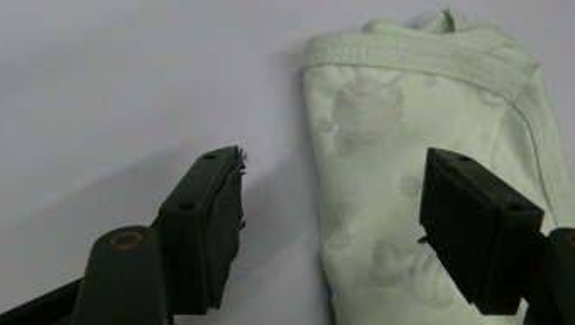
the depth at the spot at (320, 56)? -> 12.7 centimeters.
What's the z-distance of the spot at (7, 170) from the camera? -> 10.6 centimeters.
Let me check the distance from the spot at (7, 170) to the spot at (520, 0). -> 24.4 centimeters.
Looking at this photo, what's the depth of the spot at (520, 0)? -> 19.8 centimeters.
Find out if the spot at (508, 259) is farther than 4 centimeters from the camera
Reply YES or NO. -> YES.
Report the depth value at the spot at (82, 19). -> 12.2 centimeters.
